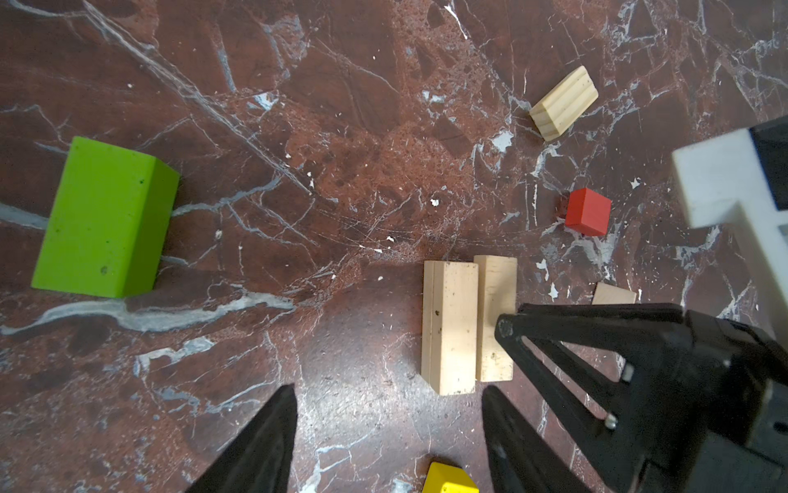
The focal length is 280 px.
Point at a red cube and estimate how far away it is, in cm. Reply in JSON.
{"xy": [589, 206], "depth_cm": 22.9}
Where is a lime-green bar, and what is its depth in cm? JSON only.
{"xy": [102, 245], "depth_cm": 12.0}
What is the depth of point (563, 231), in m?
0.239
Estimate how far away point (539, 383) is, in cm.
14.4
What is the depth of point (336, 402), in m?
0.174
